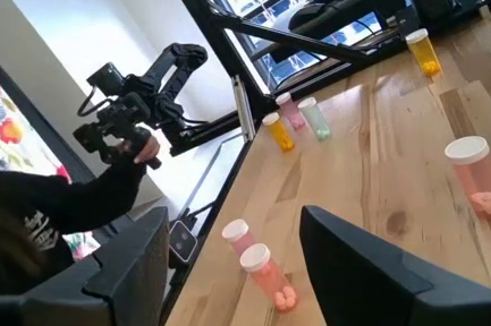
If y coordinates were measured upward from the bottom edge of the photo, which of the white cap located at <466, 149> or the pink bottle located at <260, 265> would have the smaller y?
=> the pink bottle
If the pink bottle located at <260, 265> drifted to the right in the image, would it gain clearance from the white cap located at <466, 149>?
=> no
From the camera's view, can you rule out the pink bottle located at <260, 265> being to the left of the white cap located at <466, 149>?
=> no
